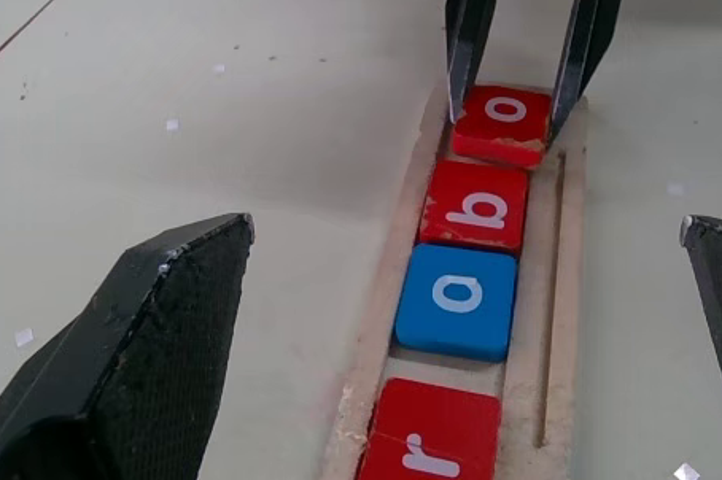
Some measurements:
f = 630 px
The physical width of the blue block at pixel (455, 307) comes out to 3 centimetres.
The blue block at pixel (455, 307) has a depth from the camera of 18 centimetres.
